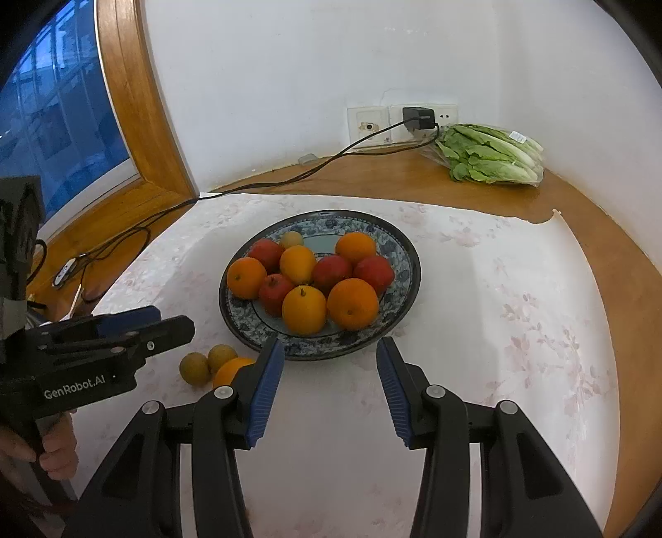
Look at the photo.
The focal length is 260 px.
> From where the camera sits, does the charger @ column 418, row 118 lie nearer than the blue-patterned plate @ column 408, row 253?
no
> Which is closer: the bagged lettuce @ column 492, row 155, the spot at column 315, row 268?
The spot at column 315, row 268 sits closer.
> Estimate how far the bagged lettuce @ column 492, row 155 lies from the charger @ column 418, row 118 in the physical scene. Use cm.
The distance is about 15.2 centimeters.
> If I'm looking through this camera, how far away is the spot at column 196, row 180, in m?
Estimated at 0.435 meters.
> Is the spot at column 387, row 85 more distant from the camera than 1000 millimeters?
no
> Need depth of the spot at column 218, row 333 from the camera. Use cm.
About 20.3 centimeters from the camera.
